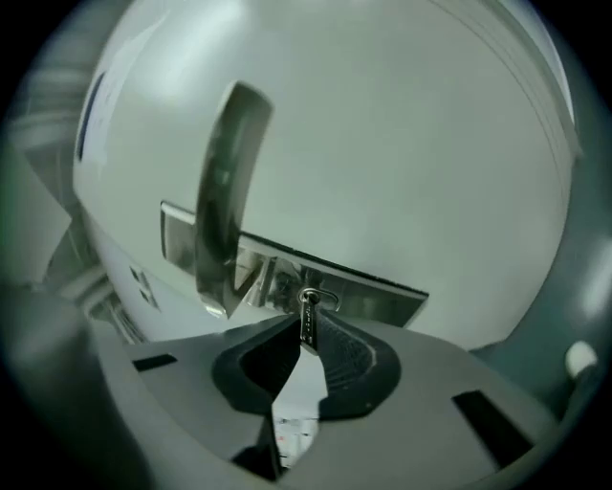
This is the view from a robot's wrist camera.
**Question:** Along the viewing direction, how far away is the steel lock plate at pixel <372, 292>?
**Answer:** Roughly 14.1 centimetres from the viewpoint.

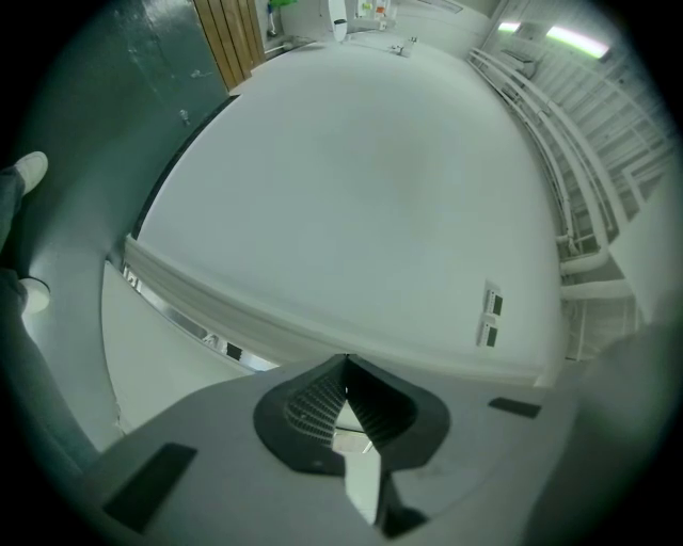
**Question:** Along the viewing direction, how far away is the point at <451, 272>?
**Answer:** Roughly 51.2 centimetres from the viewpoint.

